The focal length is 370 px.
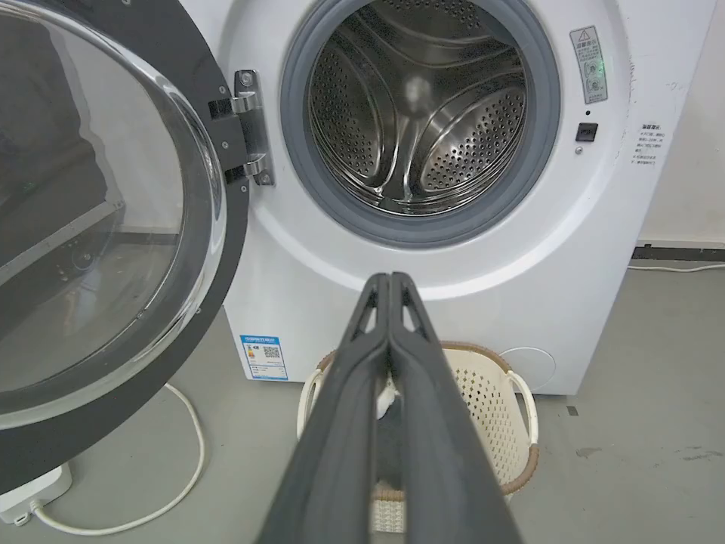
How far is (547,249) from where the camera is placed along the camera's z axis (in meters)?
0.483

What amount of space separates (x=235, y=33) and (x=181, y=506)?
63.6 centimetres

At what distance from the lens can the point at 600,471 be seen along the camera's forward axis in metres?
0.540

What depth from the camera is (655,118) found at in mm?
371

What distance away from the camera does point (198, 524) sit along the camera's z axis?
0.536 metres

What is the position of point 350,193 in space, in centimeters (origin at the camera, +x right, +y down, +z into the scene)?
(-1.8, -11.3, 53.3)

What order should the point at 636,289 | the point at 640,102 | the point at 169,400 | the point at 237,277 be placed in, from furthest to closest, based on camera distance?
the point at 636,289 → the point at 169,400 → the point at 237,277 → the point at 640,102

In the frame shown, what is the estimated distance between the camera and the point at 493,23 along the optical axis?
378mm

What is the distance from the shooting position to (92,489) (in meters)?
0.593

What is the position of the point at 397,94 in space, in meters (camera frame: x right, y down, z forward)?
(0.072, -0.368, 0.752)

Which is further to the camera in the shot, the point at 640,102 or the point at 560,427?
the point at 560,427

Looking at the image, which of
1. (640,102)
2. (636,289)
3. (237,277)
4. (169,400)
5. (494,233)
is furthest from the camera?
(636,289)

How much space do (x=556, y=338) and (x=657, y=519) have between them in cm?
28.4

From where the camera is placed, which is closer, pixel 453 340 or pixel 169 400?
pixel 453 340

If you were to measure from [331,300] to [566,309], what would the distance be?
35.6cm

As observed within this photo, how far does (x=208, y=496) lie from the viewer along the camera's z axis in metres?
0.566

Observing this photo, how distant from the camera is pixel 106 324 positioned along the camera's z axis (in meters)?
0.364

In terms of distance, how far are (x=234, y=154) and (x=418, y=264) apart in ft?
0.921

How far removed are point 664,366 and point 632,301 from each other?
0.716 ft

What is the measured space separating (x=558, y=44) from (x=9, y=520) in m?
0.964

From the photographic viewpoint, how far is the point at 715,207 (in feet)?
2.946

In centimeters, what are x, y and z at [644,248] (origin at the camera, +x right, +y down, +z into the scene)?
(81.8, -6.6, 98.4)

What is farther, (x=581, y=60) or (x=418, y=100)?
(x=418, y=100)
